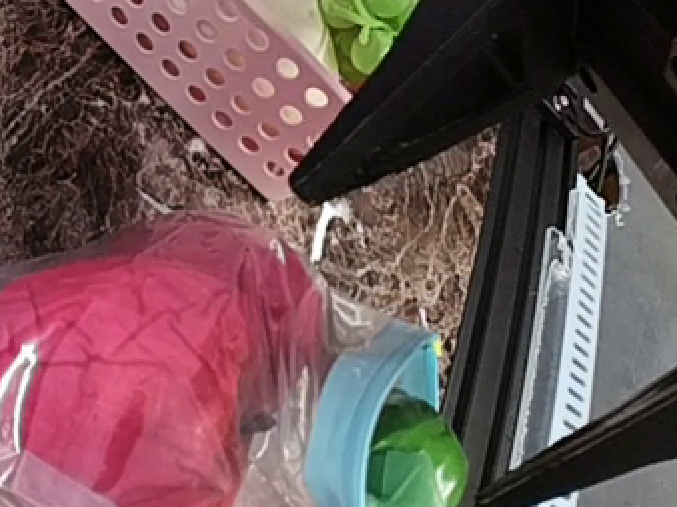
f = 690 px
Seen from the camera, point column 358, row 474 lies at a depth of 9.7 cm.
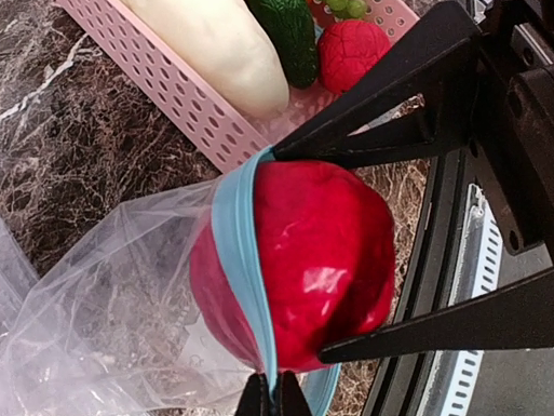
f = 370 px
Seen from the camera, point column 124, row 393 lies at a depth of 20.2 cm.
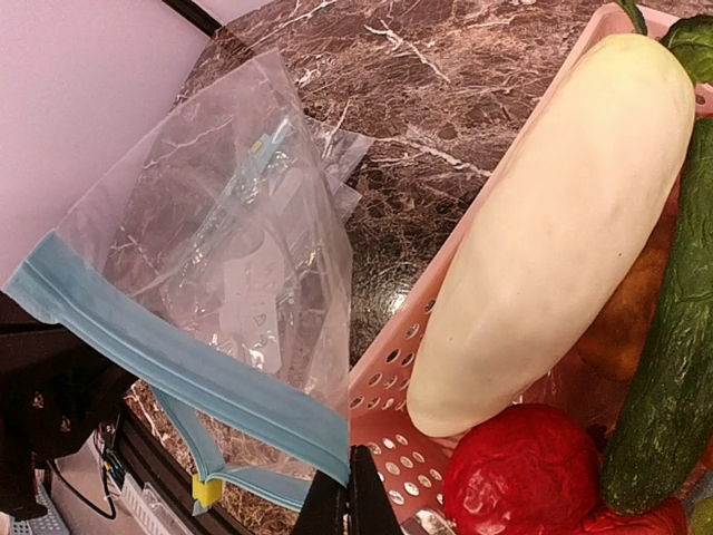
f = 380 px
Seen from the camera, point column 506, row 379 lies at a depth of 13.1 cm.
